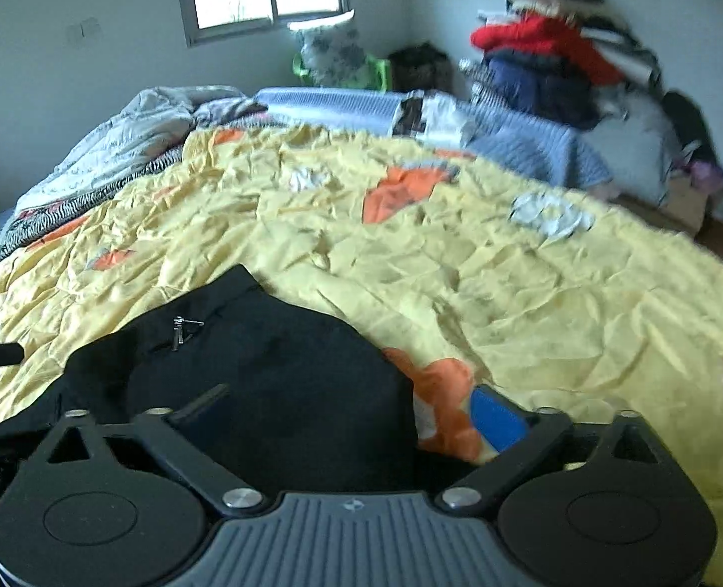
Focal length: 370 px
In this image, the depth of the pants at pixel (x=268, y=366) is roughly 23.9 cm.
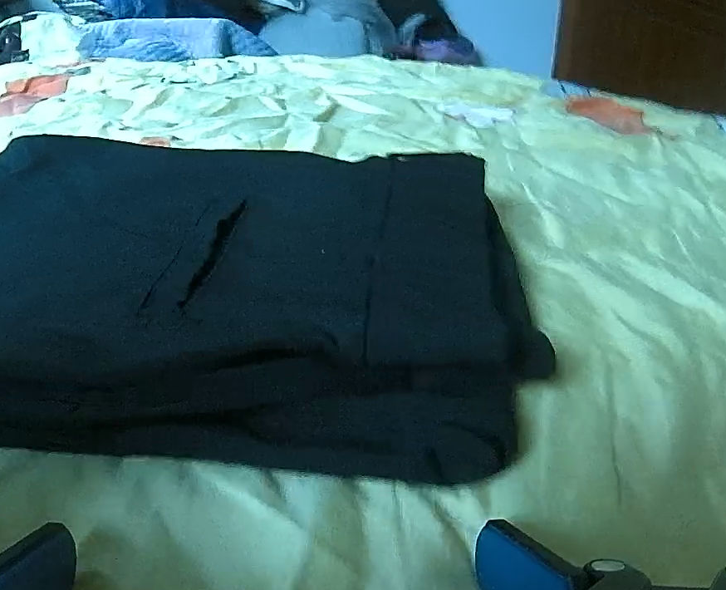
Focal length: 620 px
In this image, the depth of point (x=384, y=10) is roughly 200.7 cm.
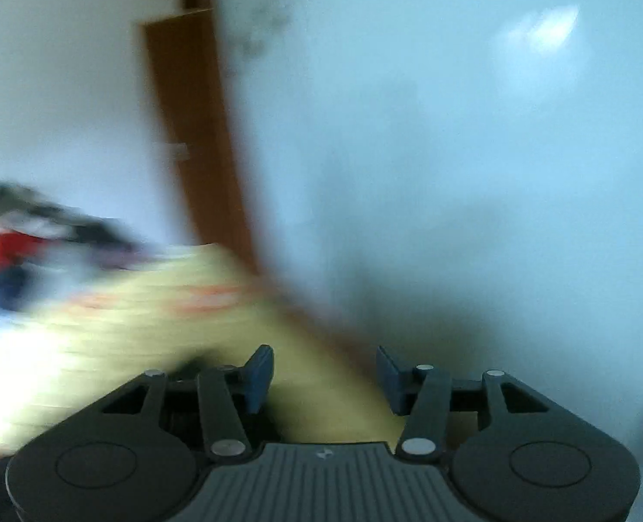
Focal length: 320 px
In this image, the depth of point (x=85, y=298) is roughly 51.8 cm.
